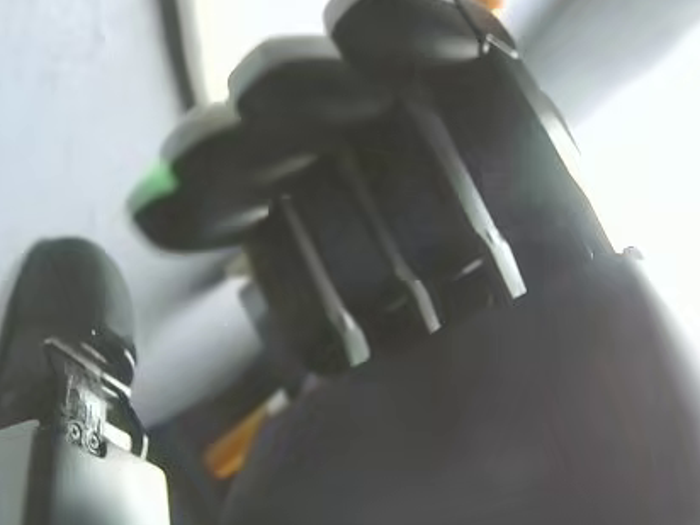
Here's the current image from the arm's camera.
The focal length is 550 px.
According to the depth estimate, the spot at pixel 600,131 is 47.8 centimeters from the camera.
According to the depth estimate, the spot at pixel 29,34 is 19.5 centimeters from the camera.
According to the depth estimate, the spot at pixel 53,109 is 23.0 centimeters from the camera.
